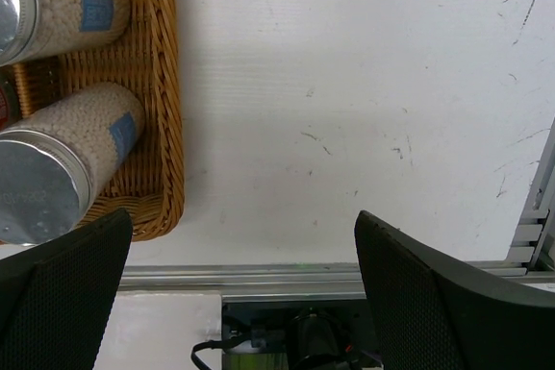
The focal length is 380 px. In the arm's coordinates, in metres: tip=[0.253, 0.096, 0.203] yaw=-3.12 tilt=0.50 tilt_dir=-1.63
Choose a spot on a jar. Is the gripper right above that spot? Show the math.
Jar: pixel (30, 184)
Spot straight below the gripper: (241, 110)
Error right in the picture ≈ -0.099 m
Error up in the picture ≈ 0.001 m
Picture right, in the arm's axes = (cos(yaw), sin(yaw)) = (cos(-3.12), sin(-3.12)) = (-1.000, -0.022)
Picture up, in the arm's axes = (-sin(yaw), cos(yaw)) = (0.022, -1.000)
Move = error right × picture right + error up × picture up = -0.099 × (-1.000, -0.022) + 0.001 × (0.022, -1.000) = (0.099, 0.001) m
Goal = tip + move = (0.253, 0.096) + (0.099, 0.001) = (0.352, 0.097) m
Distance to move = √(0.099² + 0.001²) = 0.099 m
Lined up (within 0.02 m)? 0.099 ≥ 0.02, so no
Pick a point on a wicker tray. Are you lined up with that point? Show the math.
Wicker tray: pixel (138, 61)
Spot straight below the gripper: (241, 110)
Error right in the picture ≈ -0.082 m
Error up in the picture ≈ 0.041 m
Picture right, in the arm's axes = (cos(yaw), sin(yaw)) = (cos(-3.12), sin(-3.12)) = (-1.000, -0.022)
Picture up, in the arm's axes = (-sin(yaw), cos(yaw)) = (0.022, -1.000)
Move = error right × picture right + error up × picture up = -0.082 × (-1.000, -0.022) + 0.041 × (0.022, -1.000) = (0.083, -0.039) m
Goal = tip + move = (0.253, 0.096) + (0.083, -0.039) = (0.336, 0.057) m
Distance to move = √(0.083² + (-0.039)²) = 0.092 m
Lined up (within 0.02 m)? 0.092 ≥ 0.02, so no
